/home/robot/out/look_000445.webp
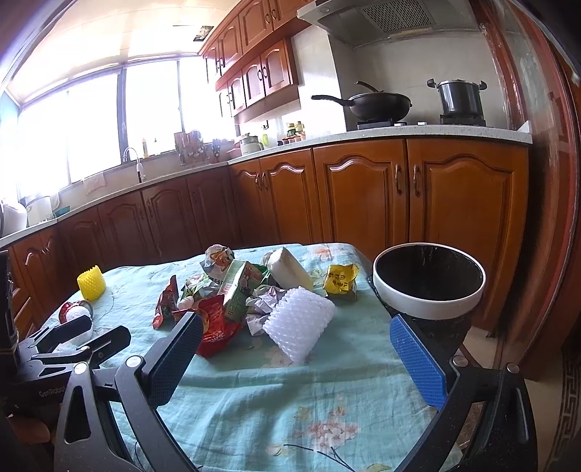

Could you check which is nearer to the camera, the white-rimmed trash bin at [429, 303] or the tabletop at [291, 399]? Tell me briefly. The tabletop is closer to the camera.
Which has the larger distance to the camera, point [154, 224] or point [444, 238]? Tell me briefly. Farther: point [154, 224]
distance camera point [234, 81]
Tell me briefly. Close to 147.7 centimetres.
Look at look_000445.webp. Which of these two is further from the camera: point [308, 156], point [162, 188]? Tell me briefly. Point [162, 188] is the farther one.
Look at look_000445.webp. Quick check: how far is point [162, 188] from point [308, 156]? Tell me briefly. That's roughly 96.9 centimetres.
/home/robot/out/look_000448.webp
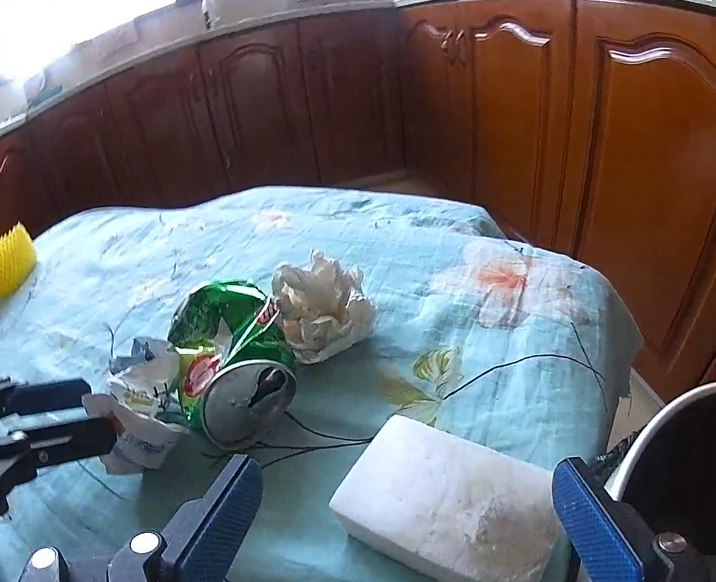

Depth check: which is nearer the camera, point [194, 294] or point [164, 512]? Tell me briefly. I'd say point [164, 512].
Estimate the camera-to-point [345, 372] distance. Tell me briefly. It's about 20.2 centimetres away.
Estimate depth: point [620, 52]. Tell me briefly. 44.9 centimetres from the camera.
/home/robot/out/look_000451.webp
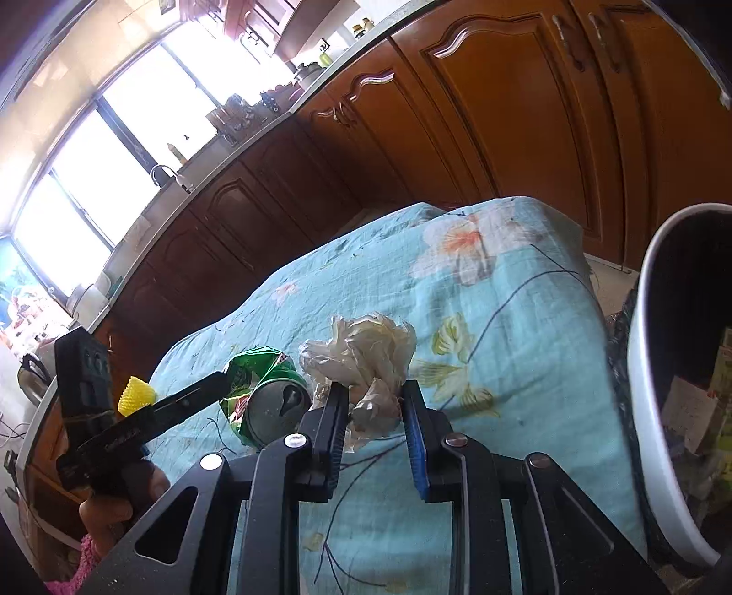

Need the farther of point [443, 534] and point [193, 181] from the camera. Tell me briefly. Point [193, 181] is the farther one.
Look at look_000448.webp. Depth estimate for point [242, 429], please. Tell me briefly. About 16.6 centimetres from the camera.
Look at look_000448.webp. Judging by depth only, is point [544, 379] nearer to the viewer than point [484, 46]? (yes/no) Yes
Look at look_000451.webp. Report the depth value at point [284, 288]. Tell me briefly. 32.1 centimetres, roughly.
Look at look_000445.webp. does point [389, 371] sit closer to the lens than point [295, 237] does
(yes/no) Yes
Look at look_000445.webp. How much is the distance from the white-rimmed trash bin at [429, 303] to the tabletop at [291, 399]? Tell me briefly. Somewhere around 18.6 centimetres.
